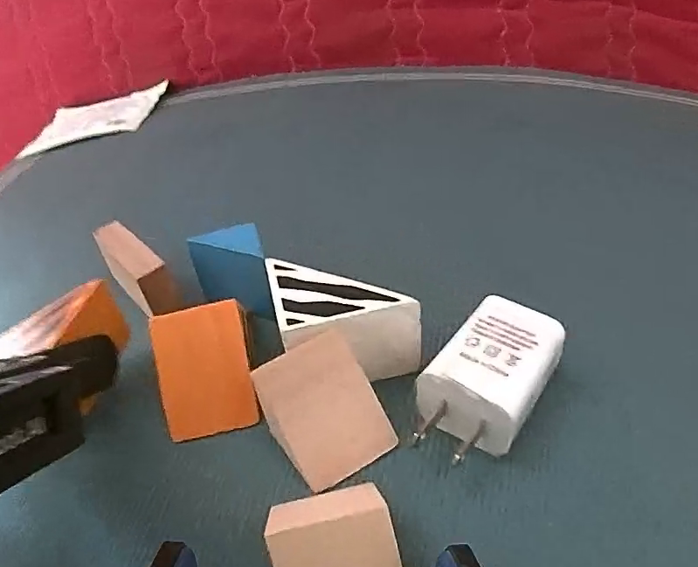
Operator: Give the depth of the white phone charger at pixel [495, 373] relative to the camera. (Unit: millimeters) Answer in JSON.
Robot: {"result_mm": 145}
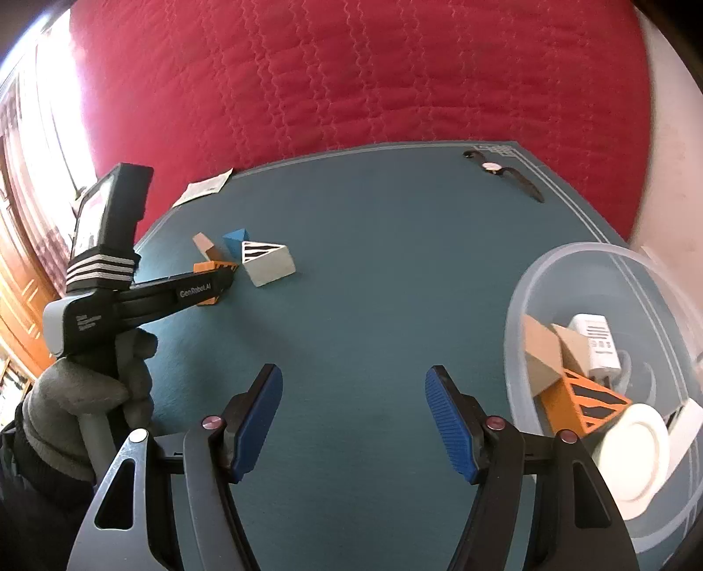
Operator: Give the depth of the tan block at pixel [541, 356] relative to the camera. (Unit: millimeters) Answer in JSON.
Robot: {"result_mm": 103}
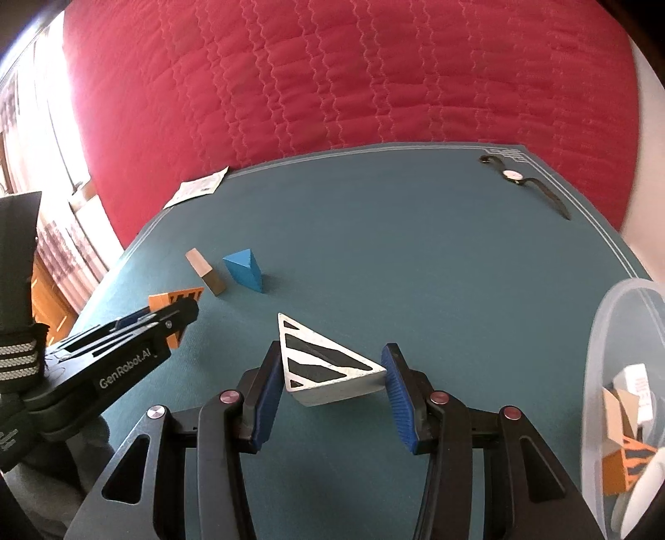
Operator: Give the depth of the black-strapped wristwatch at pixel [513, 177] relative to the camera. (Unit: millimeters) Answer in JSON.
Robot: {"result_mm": 266}
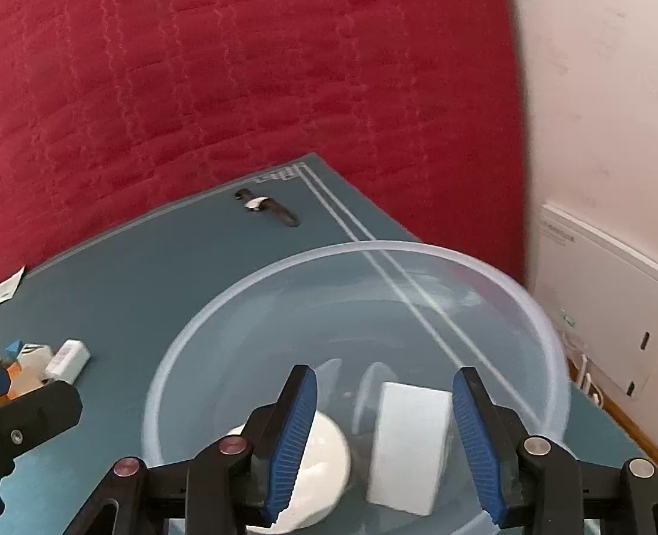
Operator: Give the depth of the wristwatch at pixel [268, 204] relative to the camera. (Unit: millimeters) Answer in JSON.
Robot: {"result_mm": 447}
